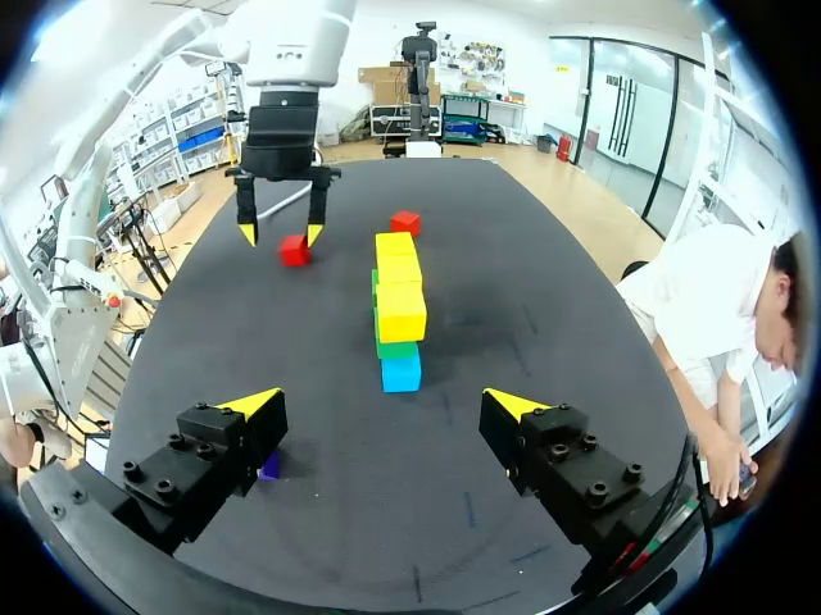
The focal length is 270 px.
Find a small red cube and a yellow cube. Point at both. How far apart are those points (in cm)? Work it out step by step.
Small red cube: pixel (403, 223), depth ≈ 35.6 cm
Yellow cube: pixel (400, 301), depth ≈ 17.5 cm
Gap in the image plane ≈ 10.4 cm
Depth gap = 35.6 - 17.5 = 18.1 cm
Straight-line distance = √(gap in the image plane² + depth gap²) = √(10.4² + 18.1²) = 20.9 cm
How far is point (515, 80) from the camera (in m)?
2.840
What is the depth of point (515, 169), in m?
2.666
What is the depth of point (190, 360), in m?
0.236
